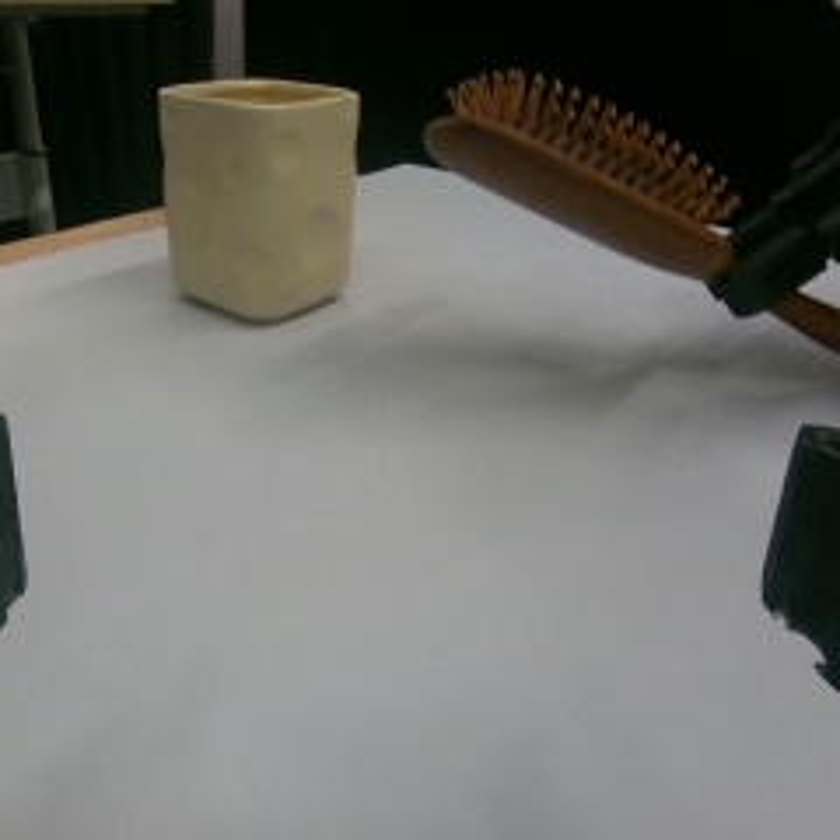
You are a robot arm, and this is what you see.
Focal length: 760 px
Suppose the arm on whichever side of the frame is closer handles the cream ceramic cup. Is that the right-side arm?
No
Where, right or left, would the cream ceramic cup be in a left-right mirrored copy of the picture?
Right
